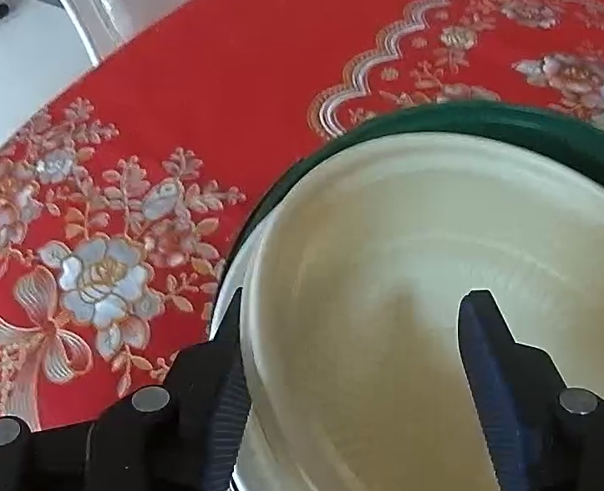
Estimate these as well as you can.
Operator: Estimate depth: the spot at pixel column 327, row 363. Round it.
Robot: Close to 13 cm.
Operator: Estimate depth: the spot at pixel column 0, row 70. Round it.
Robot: Close to 165 cm.
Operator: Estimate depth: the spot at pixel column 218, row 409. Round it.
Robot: Close to 9 cm.
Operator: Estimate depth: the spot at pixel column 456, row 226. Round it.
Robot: Close to 15 cm.
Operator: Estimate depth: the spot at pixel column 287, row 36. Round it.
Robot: Close to 34 cm.
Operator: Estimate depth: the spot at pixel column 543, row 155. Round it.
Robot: Close to 17 cm.
